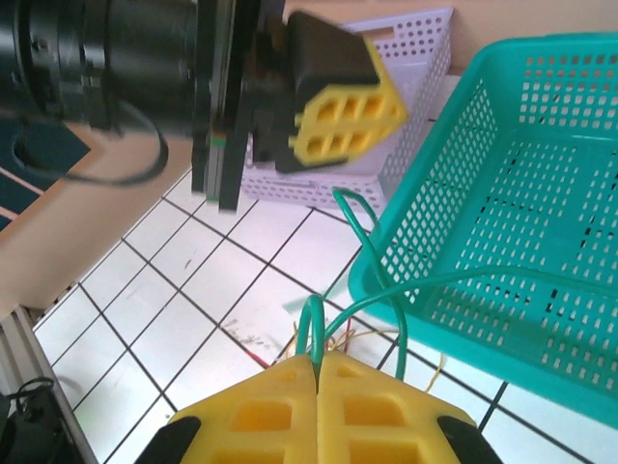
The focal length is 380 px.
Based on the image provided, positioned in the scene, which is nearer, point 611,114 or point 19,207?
point 611,114

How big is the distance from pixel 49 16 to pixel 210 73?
5.4cm

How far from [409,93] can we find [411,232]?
1.011 feet

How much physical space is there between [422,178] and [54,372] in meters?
0.56

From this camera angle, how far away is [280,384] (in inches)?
2.97

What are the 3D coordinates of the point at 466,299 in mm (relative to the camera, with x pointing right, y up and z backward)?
(156, -62, -375)

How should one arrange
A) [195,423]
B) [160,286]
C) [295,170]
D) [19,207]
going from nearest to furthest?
1. [195,423]
2. [295,170]
3. [160,286]
4. [19,207]

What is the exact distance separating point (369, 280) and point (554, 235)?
0.21 meters

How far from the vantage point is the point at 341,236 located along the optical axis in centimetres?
48.4

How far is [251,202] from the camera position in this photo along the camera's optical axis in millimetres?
588

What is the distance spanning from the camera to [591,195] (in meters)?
0.39

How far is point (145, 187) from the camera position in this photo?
731mm

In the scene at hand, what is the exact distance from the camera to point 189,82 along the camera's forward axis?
0.14m

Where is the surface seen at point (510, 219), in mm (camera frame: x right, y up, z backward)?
(215, 17, -405)

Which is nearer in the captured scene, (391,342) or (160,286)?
(391,342)

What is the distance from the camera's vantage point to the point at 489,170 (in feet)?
1.47

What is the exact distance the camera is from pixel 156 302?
1.779 feet
